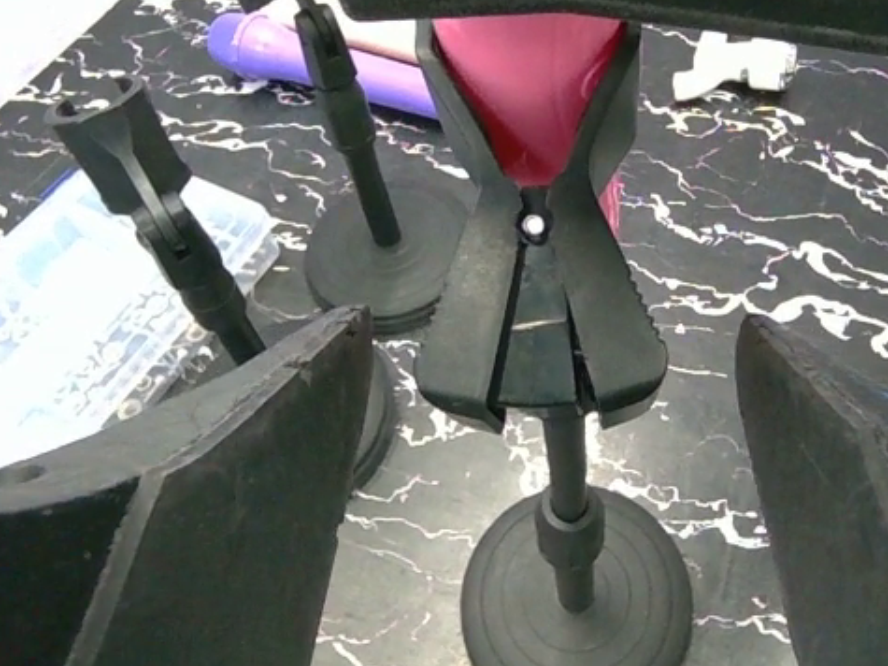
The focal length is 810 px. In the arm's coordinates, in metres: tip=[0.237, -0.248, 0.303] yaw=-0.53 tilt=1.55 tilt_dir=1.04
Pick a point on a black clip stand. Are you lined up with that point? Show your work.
Black clip stand: at (546, 348)
Where the gripper would land if lowered straight down: (550, 326)
Gap right in the image ≈ 0.000 m
Gap up in the image ≈ -0.015 m
Image right, in the arm's axes = (cos(yaw), sin(yaw)) = (cos(-0.53), sin(-0.53)) = (0.863, -0.506)
Image up, in the arm's axes = (-sin(yaw), cos(yaw)) = (0.506, 0.863)
Move = gap right × image right + gap up × image up = 0.000 × (0.863, -0.506) + (-0.015) × (0.506, 0.863) = (-0.008, -0.013) m
New position = tip + move = (0.237, -0.248) + (-0.008, -0.013) = (0.229, -0.261) m
Length of the move = √((-0.008)² + (-0.013)²) = 0.015 m
Lined up (within 0.02 m)? 0.015 < 0.02, so yes
